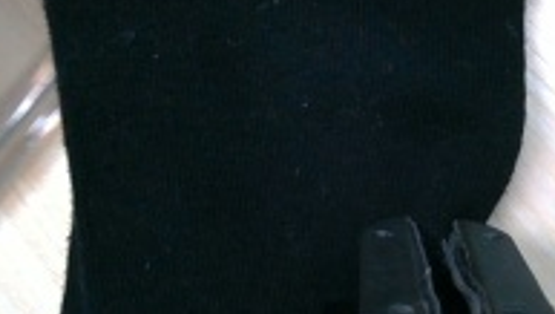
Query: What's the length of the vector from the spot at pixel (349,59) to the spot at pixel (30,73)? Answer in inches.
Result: ~3.0 inches
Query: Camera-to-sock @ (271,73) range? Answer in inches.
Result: ~4.2 inches
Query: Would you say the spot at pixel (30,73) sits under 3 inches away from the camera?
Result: no
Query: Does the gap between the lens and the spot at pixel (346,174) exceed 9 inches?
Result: no
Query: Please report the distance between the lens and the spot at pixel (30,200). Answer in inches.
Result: ~5.5 inches
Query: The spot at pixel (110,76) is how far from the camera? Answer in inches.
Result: ~4.5 inches
